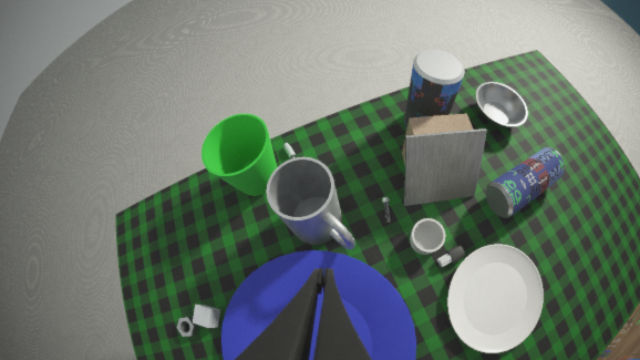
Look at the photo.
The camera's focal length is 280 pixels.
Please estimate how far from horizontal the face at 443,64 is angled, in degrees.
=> 0°
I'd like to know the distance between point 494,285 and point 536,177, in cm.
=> 15 cm
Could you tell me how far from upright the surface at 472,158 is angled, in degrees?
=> 28°
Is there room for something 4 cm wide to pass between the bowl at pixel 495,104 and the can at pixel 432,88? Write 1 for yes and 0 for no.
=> 1
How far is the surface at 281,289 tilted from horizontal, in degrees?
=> 18°
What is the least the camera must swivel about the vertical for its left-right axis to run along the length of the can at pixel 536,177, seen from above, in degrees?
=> 23°
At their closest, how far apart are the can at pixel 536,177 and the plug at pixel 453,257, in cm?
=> 7 cm
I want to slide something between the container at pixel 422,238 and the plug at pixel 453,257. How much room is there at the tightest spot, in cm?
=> 1 cm
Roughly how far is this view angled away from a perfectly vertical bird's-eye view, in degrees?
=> 27°
